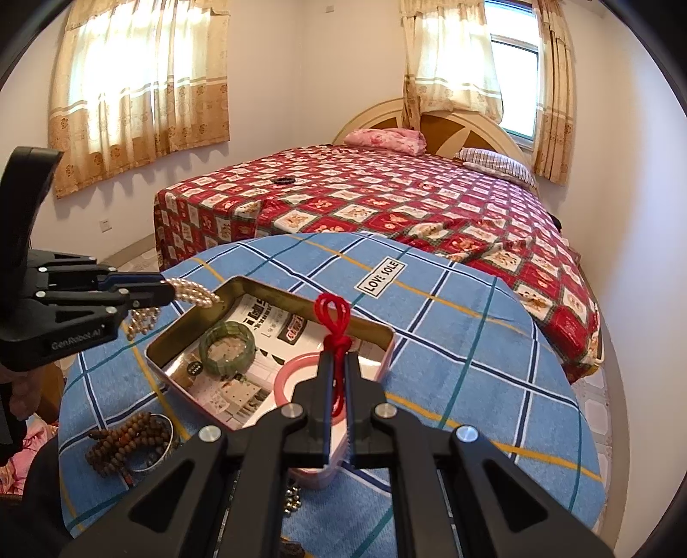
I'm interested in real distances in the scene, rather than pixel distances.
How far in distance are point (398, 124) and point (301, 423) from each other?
250.7cm

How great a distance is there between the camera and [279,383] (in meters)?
0.230

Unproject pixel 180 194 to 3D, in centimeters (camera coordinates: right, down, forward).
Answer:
(-59.9, -37.9, 83.9)

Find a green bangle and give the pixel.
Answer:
(226, 341)

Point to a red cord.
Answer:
(334,318)

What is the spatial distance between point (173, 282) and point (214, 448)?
16.5cm

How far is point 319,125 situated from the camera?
7.765 feet

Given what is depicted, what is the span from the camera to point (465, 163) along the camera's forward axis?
5.098ft

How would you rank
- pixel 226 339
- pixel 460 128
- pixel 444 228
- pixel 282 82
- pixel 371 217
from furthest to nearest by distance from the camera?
pixel 282 82
pixel 460 128
pixel 371 217
pixel 444 228
pixel 226 339

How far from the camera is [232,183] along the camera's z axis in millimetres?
891

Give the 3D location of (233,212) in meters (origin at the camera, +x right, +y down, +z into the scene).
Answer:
(-0.280, -0.222, 0.666)

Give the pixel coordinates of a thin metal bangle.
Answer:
(161, 451)

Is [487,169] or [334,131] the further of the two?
[334,131]

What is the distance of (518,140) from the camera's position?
1500mm

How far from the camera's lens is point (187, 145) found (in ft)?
5.087

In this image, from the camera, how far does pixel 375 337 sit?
25.7 cm

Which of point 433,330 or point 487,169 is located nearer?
point 433,330

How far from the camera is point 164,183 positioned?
1.611m

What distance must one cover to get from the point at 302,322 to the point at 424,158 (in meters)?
1.839

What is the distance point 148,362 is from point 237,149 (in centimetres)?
240.3
